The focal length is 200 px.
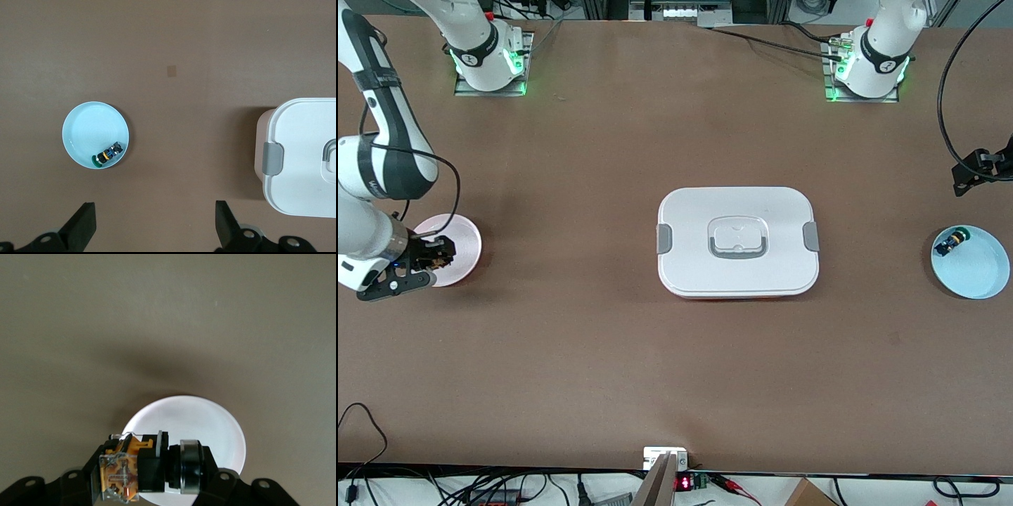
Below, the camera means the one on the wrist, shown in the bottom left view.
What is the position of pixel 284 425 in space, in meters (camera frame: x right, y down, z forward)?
(0.172, 0.067, 0.302)

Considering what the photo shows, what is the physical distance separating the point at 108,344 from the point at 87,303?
57 mm

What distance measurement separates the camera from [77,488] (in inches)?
3.98

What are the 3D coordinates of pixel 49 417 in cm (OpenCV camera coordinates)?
(-17.3, 5.3, 29.1)

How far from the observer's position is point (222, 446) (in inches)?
12.11

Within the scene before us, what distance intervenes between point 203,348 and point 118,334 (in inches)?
4.47

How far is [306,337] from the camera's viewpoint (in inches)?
10.65

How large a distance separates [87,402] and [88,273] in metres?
0.17

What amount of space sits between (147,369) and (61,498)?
0.20 m

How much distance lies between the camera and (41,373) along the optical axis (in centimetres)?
27.5

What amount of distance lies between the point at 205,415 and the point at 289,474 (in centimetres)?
17.5

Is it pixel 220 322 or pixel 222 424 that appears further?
pixel 222 424

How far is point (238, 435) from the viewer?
29.4 cm

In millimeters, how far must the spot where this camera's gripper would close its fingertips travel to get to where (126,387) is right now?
138

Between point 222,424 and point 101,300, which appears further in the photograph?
point 222,424

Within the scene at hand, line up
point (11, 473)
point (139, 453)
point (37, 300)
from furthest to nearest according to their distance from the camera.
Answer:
point (11, 473), point (37, 300), point (139, 453)

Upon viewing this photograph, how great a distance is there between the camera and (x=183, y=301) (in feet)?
0.84

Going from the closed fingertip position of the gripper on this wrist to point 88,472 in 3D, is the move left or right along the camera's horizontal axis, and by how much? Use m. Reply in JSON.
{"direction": "left", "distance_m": 0.037}

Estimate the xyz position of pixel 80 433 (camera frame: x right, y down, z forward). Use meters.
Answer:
(-0.131, 0.077, 0.298)

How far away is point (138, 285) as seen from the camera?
25.0cm

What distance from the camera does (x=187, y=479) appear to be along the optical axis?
0.417 feet

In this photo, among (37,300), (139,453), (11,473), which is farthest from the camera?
(11,473)

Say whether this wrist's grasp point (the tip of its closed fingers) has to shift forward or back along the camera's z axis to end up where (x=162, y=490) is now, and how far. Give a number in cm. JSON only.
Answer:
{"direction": "back", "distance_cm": 3.5}

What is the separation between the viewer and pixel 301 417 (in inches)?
11.78

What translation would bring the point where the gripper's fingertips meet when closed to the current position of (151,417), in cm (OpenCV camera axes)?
(-1.5, -0.7, 12.9)

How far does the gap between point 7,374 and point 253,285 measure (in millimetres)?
346
